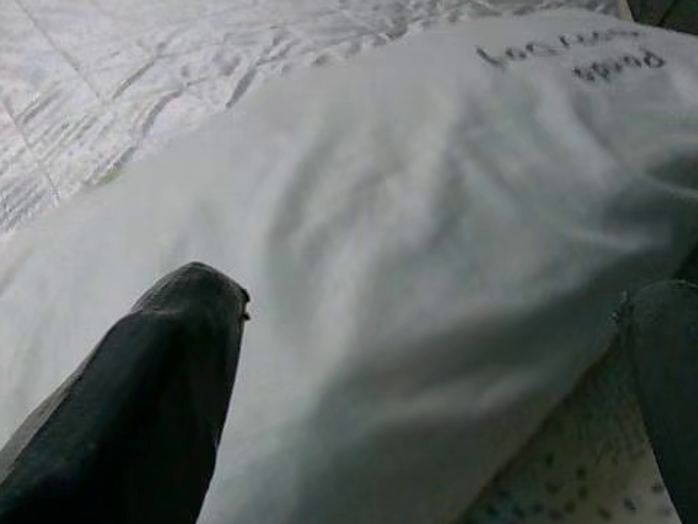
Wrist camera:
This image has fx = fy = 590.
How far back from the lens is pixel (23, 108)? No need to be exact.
Looking through the camera, pixel (23, 108) is about 74cm away.

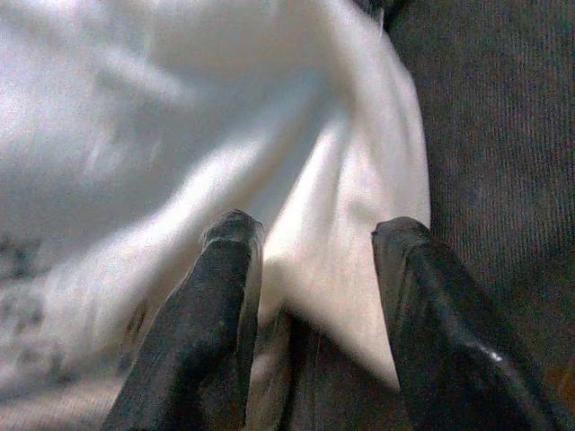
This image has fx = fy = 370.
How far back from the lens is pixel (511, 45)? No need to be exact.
Looking through the camera, pixel (511, 45) is about 14cm away.

